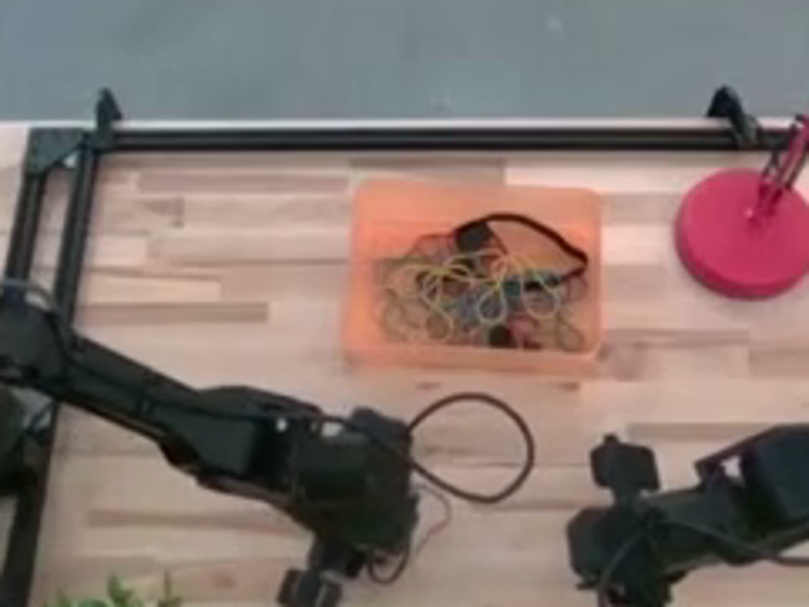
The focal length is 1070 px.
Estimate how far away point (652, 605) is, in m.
0.87
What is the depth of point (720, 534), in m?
0.77
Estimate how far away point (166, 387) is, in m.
0.76
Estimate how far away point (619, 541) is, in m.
0.78
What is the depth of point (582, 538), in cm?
83.5
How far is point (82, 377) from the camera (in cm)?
70.1
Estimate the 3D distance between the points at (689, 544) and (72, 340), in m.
0.45
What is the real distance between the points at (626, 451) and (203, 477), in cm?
35.5
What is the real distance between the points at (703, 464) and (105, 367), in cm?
43.0
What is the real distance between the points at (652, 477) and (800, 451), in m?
0.19
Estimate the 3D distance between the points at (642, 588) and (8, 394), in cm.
51.5
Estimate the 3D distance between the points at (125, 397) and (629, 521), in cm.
36.4
